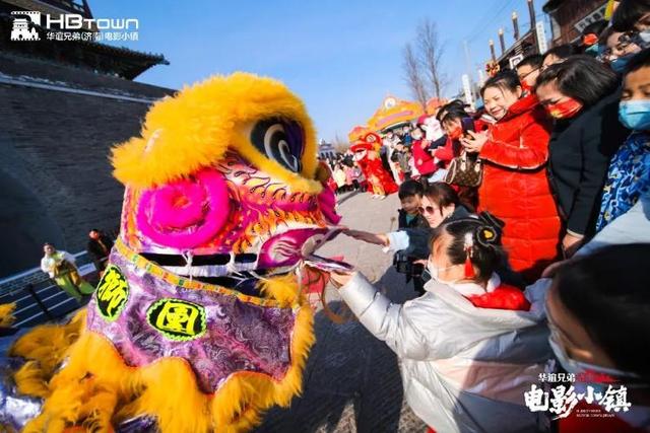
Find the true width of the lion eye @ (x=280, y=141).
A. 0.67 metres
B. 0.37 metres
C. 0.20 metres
C.
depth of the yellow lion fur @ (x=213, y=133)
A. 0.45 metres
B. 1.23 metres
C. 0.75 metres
B.
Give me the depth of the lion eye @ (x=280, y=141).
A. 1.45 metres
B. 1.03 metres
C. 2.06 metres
A.
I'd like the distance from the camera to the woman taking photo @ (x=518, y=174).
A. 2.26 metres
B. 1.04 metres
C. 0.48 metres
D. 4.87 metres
A.
